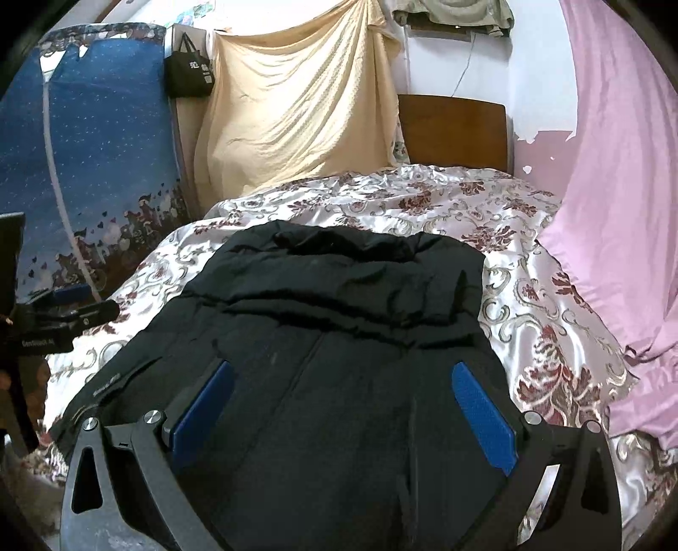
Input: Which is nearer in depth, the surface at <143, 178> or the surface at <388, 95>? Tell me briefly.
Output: The surface at <143, 178>.
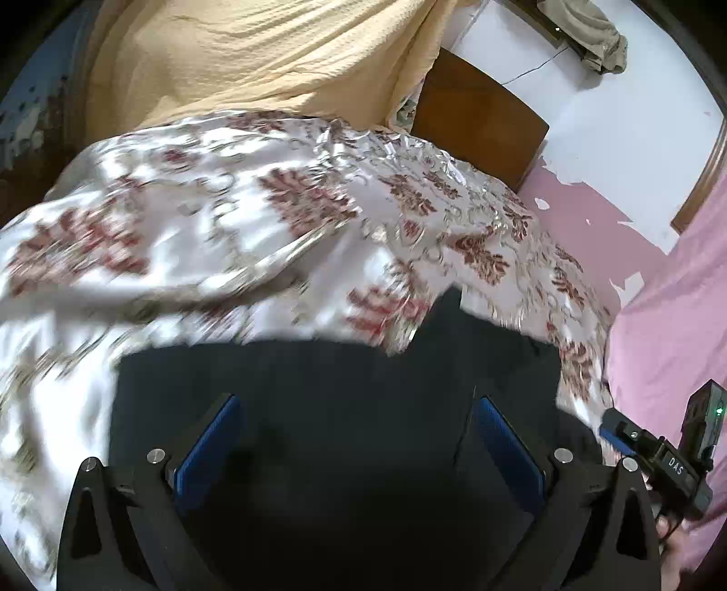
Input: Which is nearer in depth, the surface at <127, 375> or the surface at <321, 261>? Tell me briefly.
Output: The surface at <127, 375>.
